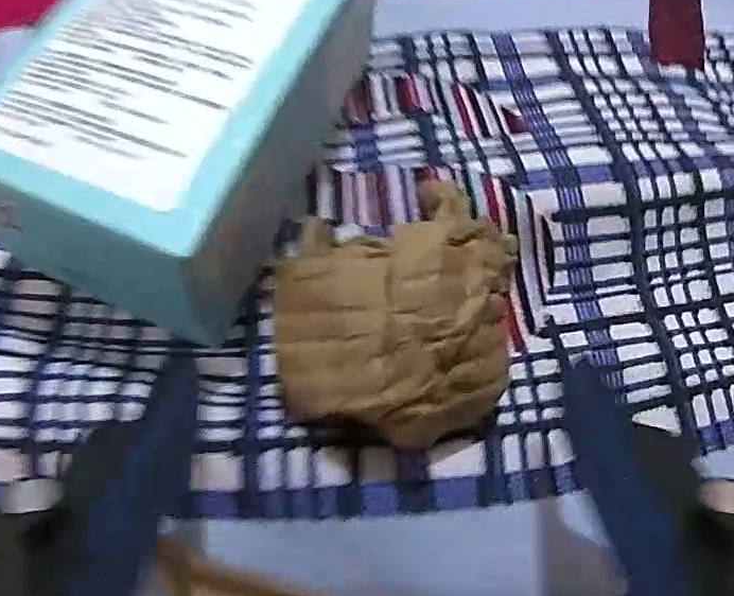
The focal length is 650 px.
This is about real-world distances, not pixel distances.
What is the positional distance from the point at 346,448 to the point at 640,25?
0.180 m

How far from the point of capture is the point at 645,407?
0.472 ft

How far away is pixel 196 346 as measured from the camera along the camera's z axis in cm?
14.8

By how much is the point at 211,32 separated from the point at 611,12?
15.0 cm

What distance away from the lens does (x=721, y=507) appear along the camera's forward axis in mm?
72

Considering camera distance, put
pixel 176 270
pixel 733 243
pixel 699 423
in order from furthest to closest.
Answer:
1. pixel 733 243
2. pixel 699 423
3. pixel 176 270

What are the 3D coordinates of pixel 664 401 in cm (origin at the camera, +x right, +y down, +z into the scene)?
(7.0, 2.6, 14.4)

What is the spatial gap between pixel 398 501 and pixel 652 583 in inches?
2.61

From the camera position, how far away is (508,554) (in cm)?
12.5

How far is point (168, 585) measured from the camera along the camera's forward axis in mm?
122

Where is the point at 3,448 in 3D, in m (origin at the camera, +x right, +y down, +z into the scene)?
(-0.082, 0.037, 0.131)

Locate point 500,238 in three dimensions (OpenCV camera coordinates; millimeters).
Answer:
(27, -12, 131)

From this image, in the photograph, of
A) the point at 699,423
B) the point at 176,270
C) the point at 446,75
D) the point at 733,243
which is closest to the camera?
the point at 176,270

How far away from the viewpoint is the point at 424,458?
132mm

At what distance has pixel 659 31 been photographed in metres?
0.207

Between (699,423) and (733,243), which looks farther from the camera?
(733,243)

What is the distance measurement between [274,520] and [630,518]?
0.243 feet

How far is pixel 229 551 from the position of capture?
125mm

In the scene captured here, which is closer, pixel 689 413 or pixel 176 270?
pixel 176 270

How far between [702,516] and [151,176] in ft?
0.361

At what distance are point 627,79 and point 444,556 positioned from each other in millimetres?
157

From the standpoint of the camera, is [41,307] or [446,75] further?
[446,75]

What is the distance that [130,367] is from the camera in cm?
14.4
